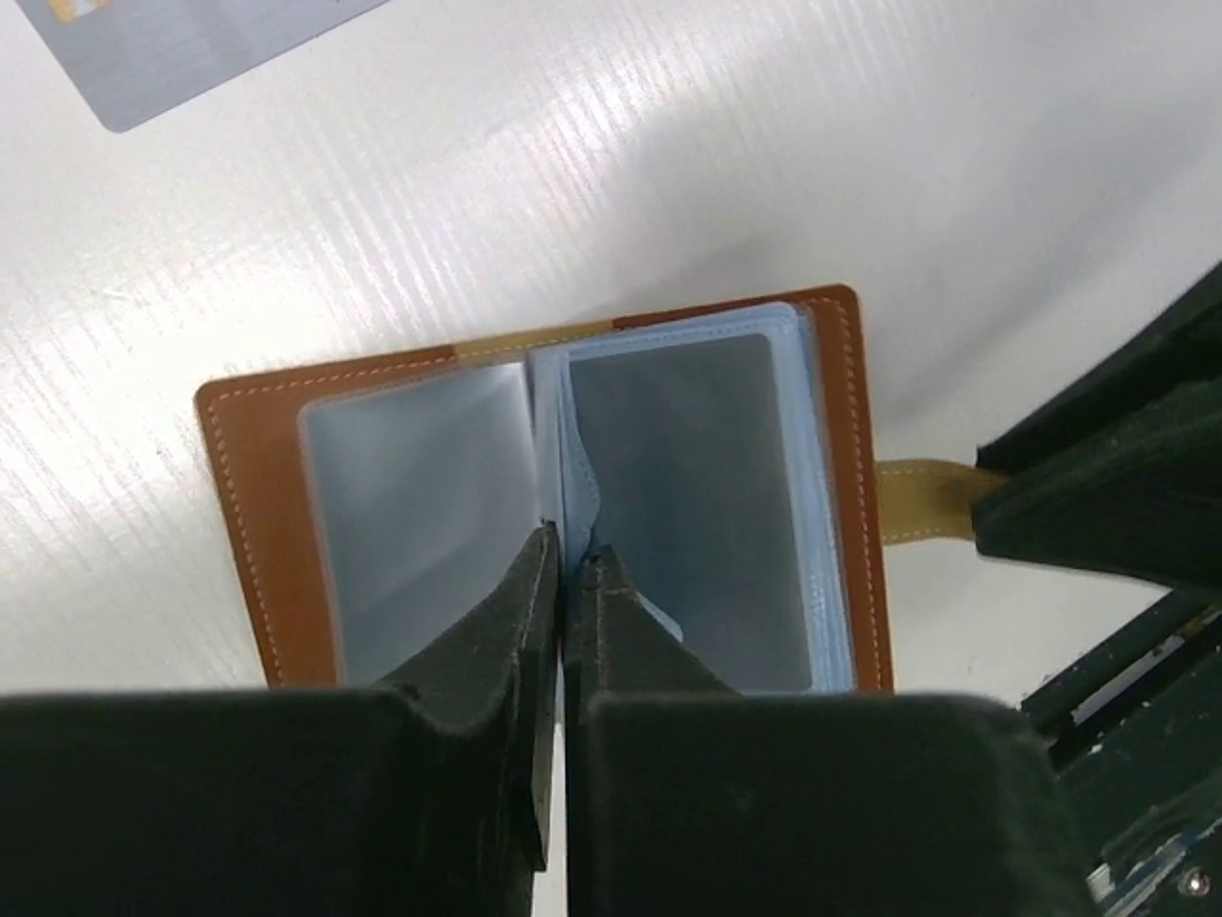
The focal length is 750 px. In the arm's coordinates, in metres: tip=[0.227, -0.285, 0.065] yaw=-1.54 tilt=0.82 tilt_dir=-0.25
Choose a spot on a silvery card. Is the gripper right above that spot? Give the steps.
Silvery card: at (193, 46)
Going straight down, the gripper lands at: (538, 522)
Gap right in the picture: about -0.076 m
Gap up in the picture: about 0.109 m
Picture right, in the arm's axes = (cos(yaw), sin(yaw)) = (cos(-1.54), sin(-1.54)) = (0.031, -1.000)
Picture up, in the arm's axes = (-sin(yaw), cos(yaw)) = (1.000, 0.031)
Move = gap right * picture right + gap up * picture up = -0.076 * (0.031, -1.000) + 0.109 * (1.000, 0.031) = (0.107, 0.079) m
New position = tip + move = (0.227, -0.285) + (0.107, 0.079) = (0.334, -0.206) m
Distance to move = sqrt(0.107^2 + 0.079^2) = 0.133 m
Lined up (within 0.02 m)? 0.133 >= 0.02, so no
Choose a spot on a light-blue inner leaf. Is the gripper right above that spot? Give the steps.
Light-blue inner leaf: at (577, 461)
Going straight down, the gripper lands at: (538, 522)
Gap right in the picture: about -0.001 m
Gap up in the picture: about 0.020 m
Picture right, in the arm's axes = (cos(yaw), sin(yaw)) = (cos(-1.54), sin(-1.54)) = (0.031, -1.000)
Picture up, in the arm's axes = (-sin(yaw), cos(yaw)) = (1.000, 0.031)
Move = gap right * picture right + gap up * picture up = -0.001 * (0.031, -1.000) + 0.020 * (1.000, 0.031) = (0.020, 0.002) m
New position = tip + move = (0.227, -0.285) + (0.020, 0.002) = (0.247, -0.283) m
Distance to move = sqrt(0.020^2 + 0.002^2) = 0.02010 m
Lined up (within 0.02 m)? 0.02010 >= 0.02, so no
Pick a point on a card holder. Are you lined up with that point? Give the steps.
Card holder: at (688, 497)
Going straight down, the gripper lands at: (538, 522)
Gap right in the picture: about 0.021 m
Gap up in the picture: about 0.012 m
Picture right, in the arm's axes = (cos(yaw), sin(yaw)) = (cos(-1.54), sin(-1.54)) = (0.031, -1.000)
Picture up, in the arm's axes = (-sin(yaw), cos(yaw)) = (1.000, 0.031)
Move = gap right * picture right + gap up * picture up = 0.021 * (0.031, -1.000) + 0.012 * (1.000, 0.031) = (0.013, -0.021) m
New position = tip + move = (0.227, -0.285) + (0.013, -0.021) = (0.240, -0.306) m
Distance to move = sqrt(0.013^2 + (-0.021)^2) = 0.025 m
Lined up (within 0.02 m)? 0.025 >= 0.02, so no
